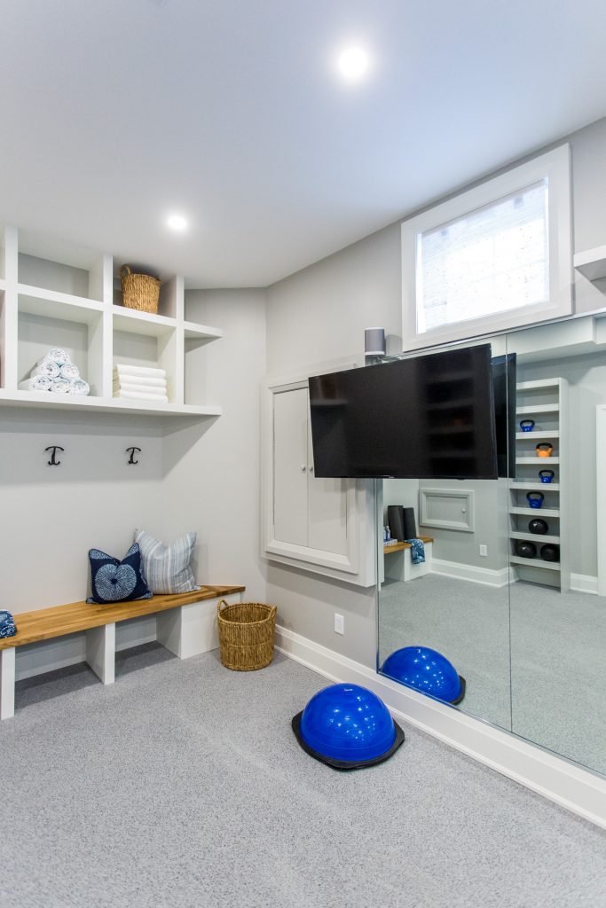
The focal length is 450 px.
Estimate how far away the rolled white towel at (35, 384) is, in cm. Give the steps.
Edges: (19, 383), (51, 385)
Real span ≈ 18.1 cm
Span in the image = √((51 - 19)² + (385 - 383)²) = 32 px
Depth = focal length × real span / span in the image = 450 × 18.1 / 32 = 254.5 cm
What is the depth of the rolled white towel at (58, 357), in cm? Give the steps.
Edges: (47, 352), (74, 363)
Real span ≈ 17.8 cm
Span in the image = √((74 - 47)² + (363 - 352)²) = 29 px
Depth = focal length × real span / span in the image = 450 × 17.8 / 29 = 276.2 cm
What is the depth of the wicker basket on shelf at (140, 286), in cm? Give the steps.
Edges: (139, 268), (139, 311)
Real span ≈ 29.2 cm
Span in the image = 311 - 268 = 43 px
Depth = focal length × real span / span in the image = 450 × 29.2 / 43 = 305.6 cm
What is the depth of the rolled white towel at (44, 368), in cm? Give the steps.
Edges: (30, 370), (59, 370)
Real span ≈ 17.4 cm
Span in the image = 59 - 30 = 29 px
Depth = focal length × real span / span in the image = 450 × 17.4 / 29 = 270.0 cm
